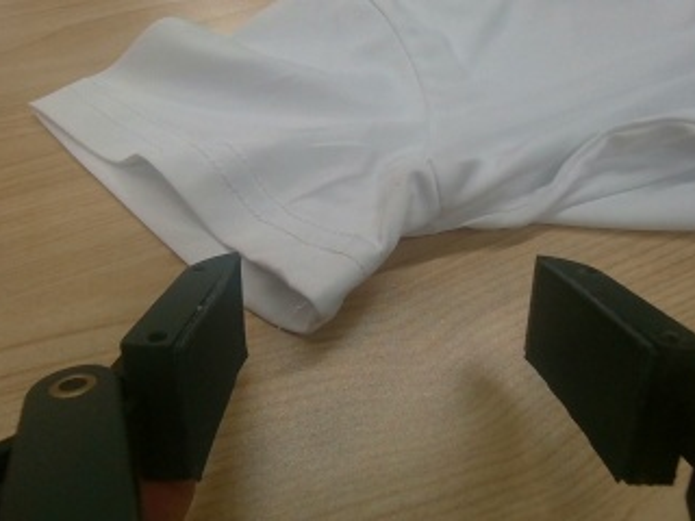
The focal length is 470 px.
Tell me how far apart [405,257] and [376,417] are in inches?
1.74

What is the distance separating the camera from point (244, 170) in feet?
0.403

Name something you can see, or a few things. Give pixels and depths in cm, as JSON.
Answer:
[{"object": "sleeve", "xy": [211, 185], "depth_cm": 11.9}]

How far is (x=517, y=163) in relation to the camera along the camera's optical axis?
0.144 m

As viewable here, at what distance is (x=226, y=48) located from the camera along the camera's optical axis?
0.158m

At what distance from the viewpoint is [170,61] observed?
15.8 centimetres

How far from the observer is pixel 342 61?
176mm

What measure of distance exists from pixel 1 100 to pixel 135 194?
0.066 meters

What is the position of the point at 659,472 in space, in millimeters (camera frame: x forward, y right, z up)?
(62, 41, -28)

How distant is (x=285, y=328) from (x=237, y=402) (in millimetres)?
20

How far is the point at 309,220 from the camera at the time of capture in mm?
117

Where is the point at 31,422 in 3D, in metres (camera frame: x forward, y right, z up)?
(0.058, -0.039, -0.020)

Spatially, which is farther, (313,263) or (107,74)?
(107,74)

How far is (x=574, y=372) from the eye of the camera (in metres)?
0.077

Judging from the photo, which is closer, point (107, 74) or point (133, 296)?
point (133, 296)

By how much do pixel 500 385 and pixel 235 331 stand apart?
0.063 m

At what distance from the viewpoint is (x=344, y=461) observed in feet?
0.326

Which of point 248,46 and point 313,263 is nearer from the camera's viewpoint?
point 313,263
